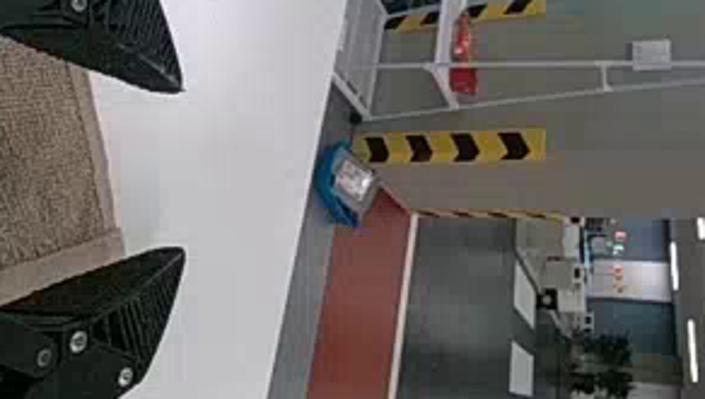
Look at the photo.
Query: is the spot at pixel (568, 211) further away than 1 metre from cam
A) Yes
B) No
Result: A
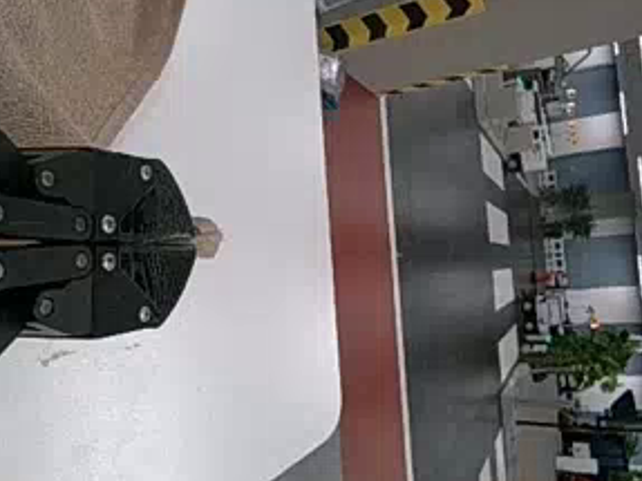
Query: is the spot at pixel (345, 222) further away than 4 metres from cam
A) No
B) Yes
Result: A
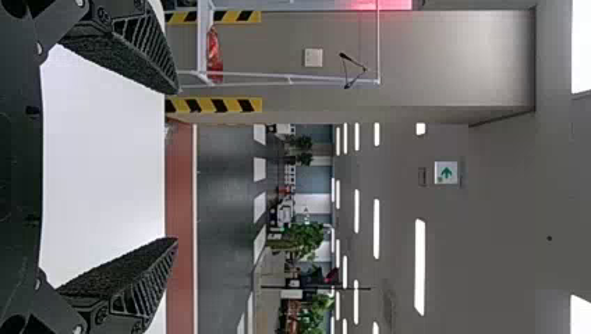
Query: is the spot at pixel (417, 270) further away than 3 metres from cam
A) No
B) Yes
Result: B
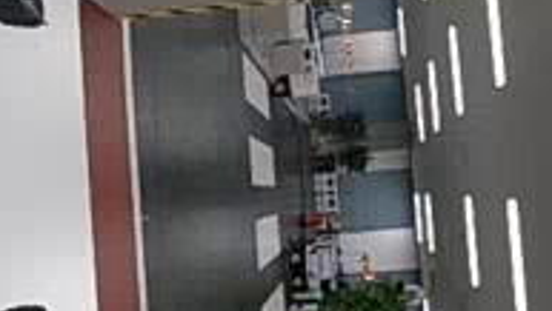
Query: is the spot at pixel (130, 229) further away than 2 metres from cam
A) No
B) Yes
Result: B
